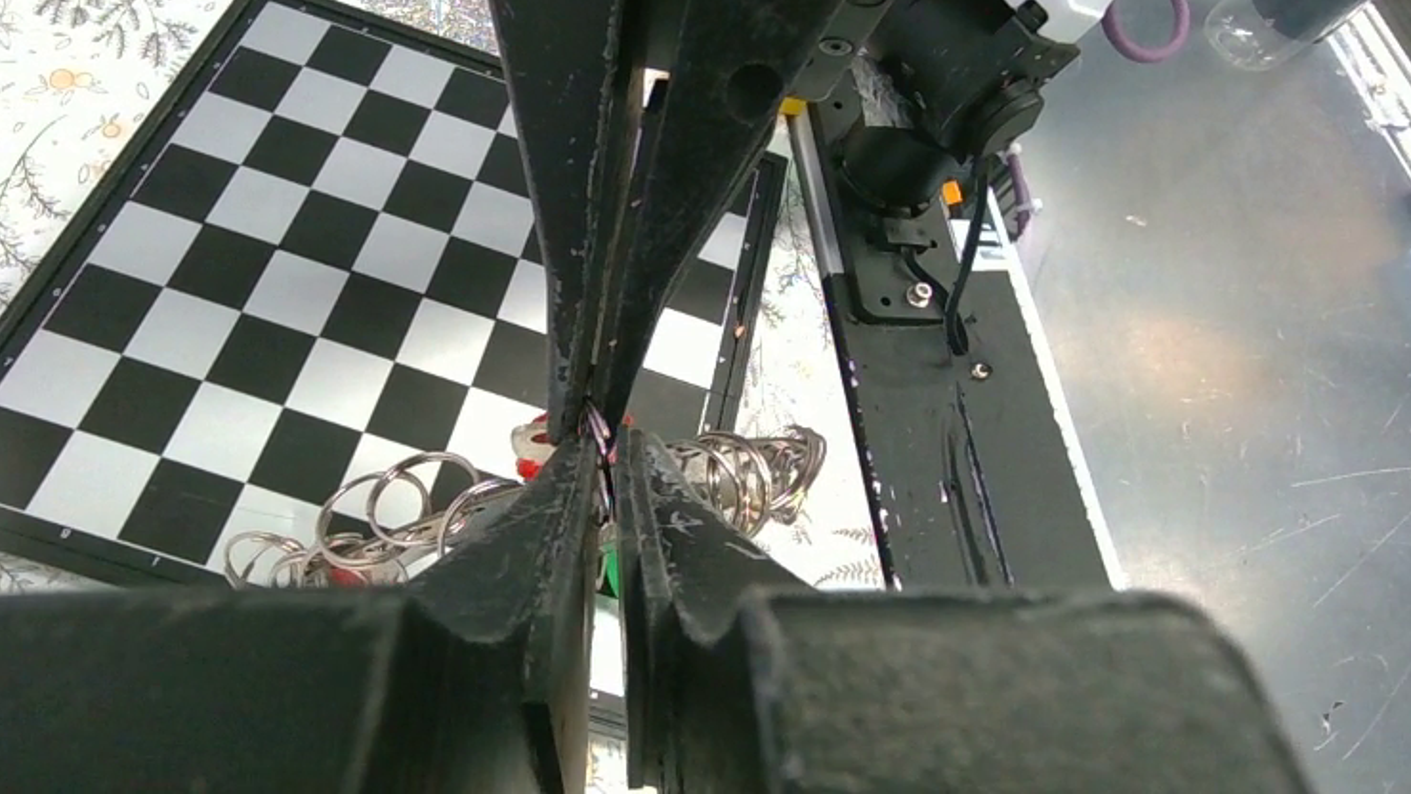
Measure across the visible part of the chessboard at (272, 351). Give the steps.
Actual span ≈ 19.1 cm
Edge pixels: (80, 211), (411, 453)
Apparent span = √((411 − 80)² + (453 − 211)²) = 410 px
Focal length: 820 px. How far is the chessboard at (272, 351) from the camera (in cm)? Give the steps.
Depth = focal length × actual span / apparent span = 820 × 19.1 / 410 = 38.2 cm
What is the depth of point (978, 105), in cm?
37.6
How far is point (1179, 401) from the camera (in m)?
0.477
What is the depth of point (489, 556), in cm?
8.5
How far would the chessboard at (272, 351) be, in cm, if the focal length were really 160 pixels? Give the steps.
Depth = focal length × actual span / apparent span = 160 × 19.1 / 410 = 7.5 cm
